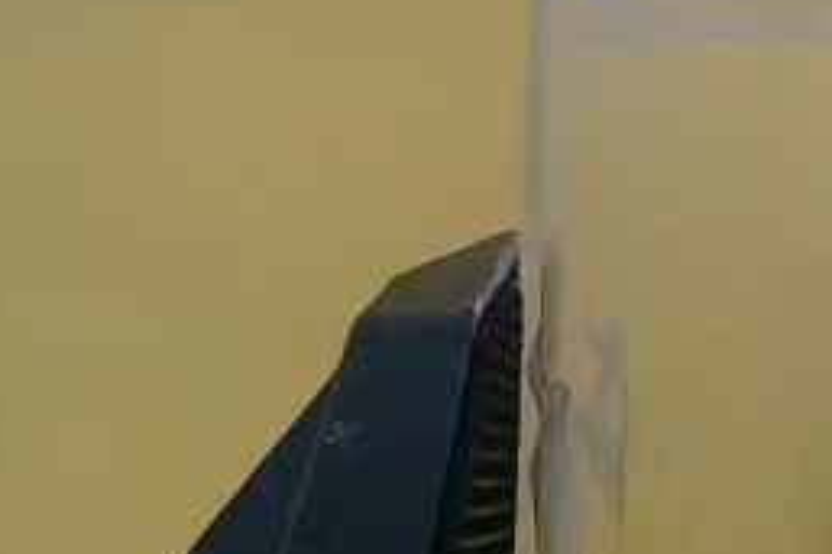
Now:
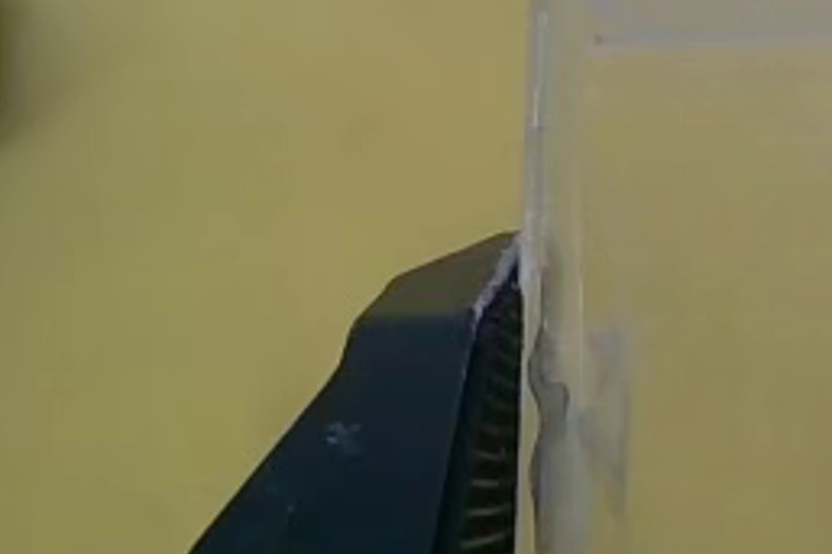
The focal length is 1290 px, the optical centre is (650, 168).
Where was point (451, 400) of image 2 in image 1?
on the gripper
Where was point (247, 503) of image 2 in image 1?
on the gripper
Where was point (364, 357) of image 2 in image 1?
on the gripper
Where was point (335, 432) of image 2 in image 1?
on the gripper
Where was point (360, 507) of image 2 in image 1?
on the gripper
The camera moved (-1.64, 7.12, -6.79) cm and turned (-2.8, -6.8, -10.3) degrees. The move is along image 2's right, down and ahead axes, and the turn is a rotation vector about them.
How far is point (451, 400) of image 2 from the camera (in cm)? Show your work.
Same point in image 1: it moves with the camera, so can't triangulate
Estimated depth: about 7.0 cm
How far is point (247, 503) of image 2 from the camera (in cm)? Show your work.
Same point in image 1: it moves with the camera, so can't triangulate
Estimated depth: about 6.5 cm
